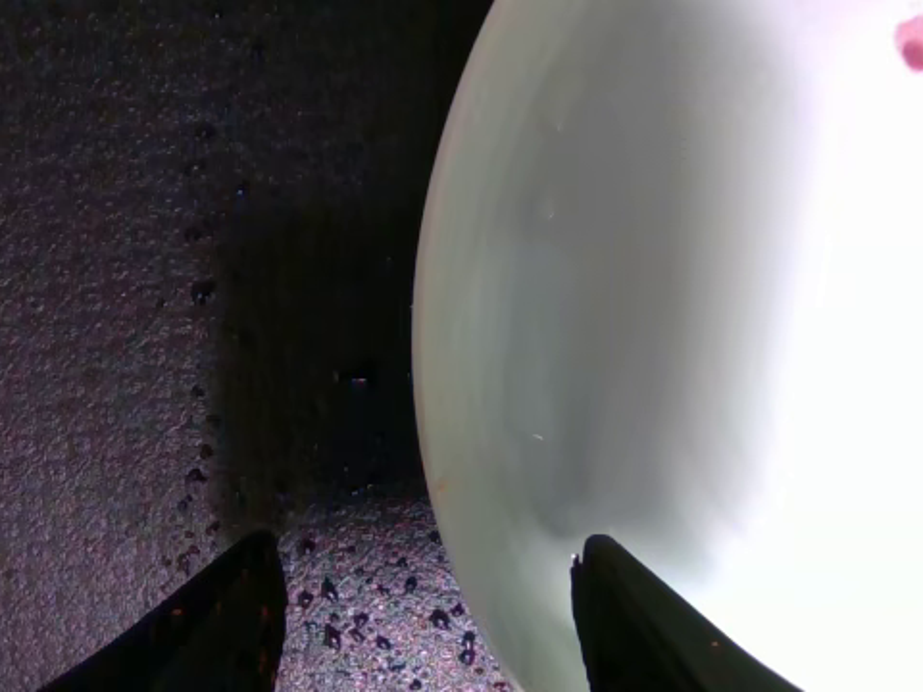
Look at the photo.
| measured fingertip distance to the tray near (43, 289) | 2.9 inches |
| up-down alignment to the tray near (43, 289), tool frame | 1.5 inches up |
